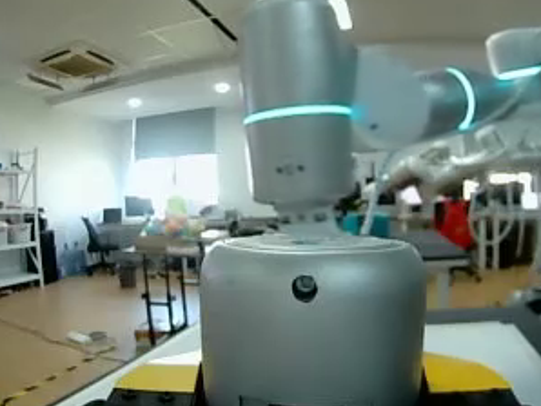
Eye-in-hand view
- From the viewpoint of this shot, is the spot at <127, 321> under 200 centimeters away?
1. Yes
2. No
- 2. No
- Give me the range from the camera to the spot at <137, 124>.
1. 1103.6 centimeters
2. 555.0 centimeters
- 2. 555.0 centimeters
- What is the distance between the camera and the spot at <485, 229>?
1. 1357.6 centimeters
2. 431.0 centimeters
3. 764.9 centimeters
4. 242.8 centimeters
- 2. 431.0 centimeters
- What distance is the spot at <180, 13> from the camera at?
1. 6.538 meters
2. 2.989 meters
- 2. 2.989 meters
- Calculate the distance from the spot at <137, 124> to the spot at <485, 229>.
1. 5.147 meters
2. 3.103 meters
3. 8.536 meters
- 1. 5.147 meters
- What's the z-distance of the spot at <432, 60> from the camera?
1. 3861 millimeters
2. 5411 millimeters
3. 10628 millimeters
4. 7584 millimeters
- 1. 3861 millimeters
